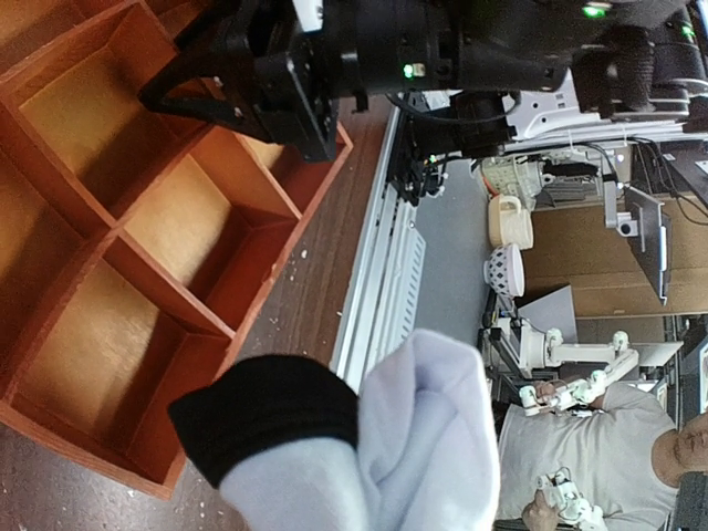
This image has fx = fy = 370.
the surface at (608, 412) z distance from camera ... 90.5 cm.
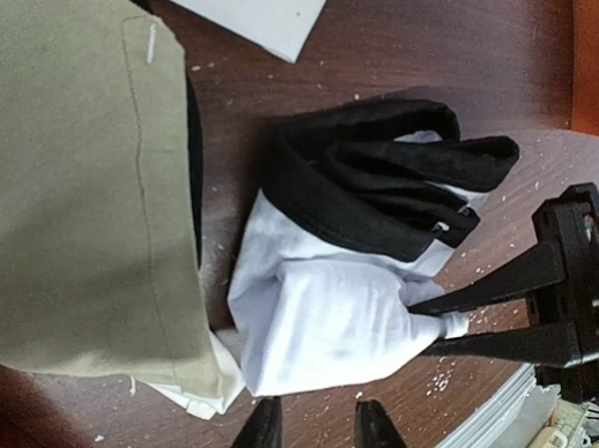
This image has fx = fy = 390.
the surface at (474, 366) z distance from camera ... 30.8 cm.
